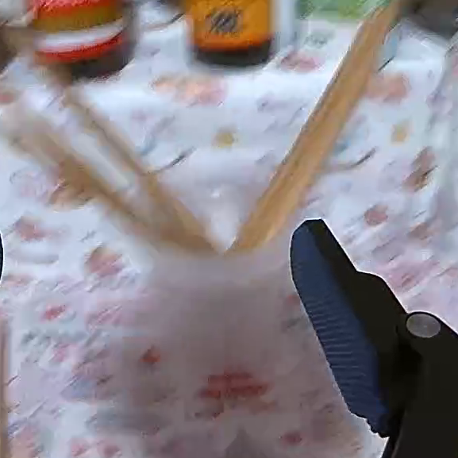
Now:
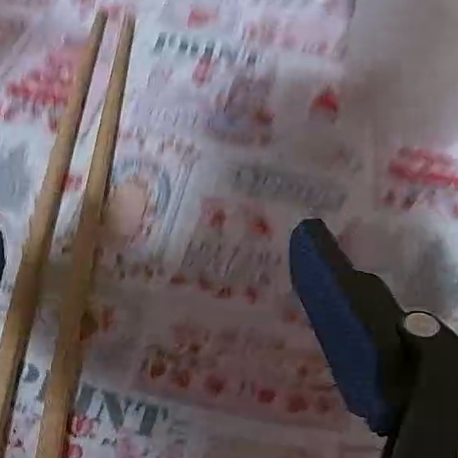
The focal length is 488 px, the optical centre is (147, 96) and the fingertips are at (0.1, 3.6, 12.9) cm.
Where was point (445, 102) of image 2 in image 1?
[236, 338]
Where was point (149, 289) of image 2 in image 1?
out of view
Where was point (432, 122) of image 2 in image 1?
[229, 353]
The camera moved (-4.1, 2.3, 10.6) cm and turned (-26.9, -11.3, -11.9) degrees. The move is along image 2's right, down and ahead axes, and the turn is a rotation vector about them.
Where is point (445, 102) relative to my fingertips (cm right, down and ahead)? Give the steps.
In image 1: (236, 338)
Lens distortion: too large to triangulate
Estimated depth ≈ 17.5 cm
Right of the camera ≈ 12.3 cm
Down from the camera ≈ 0.2 cm
Offset = (right, down, depth) - fingertips = (12.3, 0.2, 17.5) - (0.1, 3.6, 12.9) = (12.2, -3.4, 4.6) cm
Between the fingers? no
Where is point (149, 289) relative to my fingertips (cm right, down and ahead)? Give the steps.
In image 1: out of view, so can't triangulate
Estimated depth ≈ 15.9 cm
Right of the camera ≈ 0.0 cm
Down from the camera ≈ 6.6 cm
Offset = (right, down, depth) - fingertips = (0.0, 6.6, 15.9) - (0.1, 3.6, 12.9) = (-0.1, 3.0, 3.0) cm
Between the fingers? no
